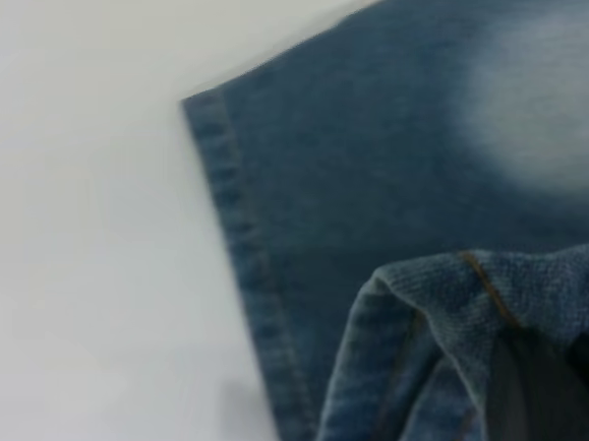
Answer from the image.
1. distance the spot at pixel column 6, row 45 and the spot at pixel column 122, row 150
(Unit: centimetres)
8.2
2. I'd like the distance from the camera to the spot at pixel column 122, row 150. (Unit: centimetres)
30.6
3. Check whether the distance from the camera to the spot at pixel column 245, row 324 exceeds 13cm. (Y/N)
Y.
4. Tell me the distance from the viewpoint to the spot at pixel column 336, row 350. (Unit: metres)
0.273
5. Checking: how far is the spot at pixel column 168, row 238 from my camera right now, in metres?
0.297
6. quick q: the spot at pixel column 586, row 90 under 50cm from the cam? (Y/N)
Y.
